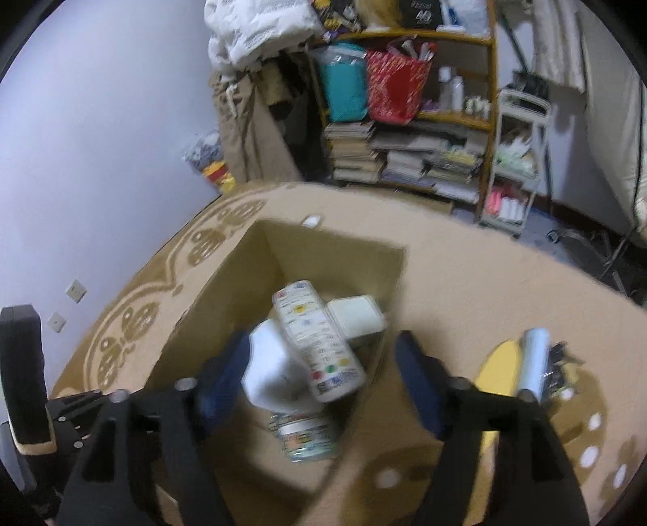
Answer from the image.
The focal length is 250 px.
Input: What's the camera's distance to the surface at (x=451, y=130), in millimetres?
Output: 742
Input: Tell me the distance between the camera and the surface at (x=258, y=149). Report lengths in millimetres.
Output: 1010
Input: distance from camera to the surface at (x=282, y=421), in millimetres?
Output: 190
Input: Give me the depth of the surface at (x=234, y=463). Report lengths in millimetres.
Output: 181
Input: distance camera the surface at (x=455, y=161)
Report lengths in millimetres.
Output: 792
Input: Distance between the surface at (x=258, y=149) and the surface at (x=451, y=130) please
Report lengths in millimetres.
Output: 817
